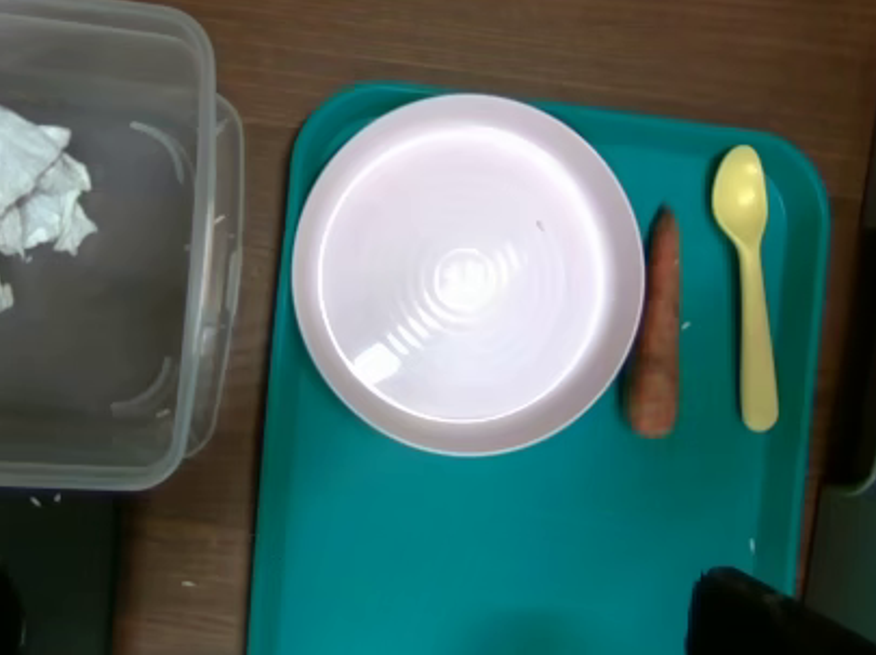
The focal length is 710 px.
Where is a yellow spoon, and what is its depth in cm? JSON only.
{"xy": [736, 193], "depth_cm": 38.7}
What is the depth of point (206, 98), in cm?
26.8
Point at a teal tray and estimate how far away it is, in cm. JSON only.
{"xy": [472, 582], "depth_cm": 38.6}
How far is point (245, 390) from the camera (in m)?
0.372
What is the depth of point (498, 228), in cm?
38.2
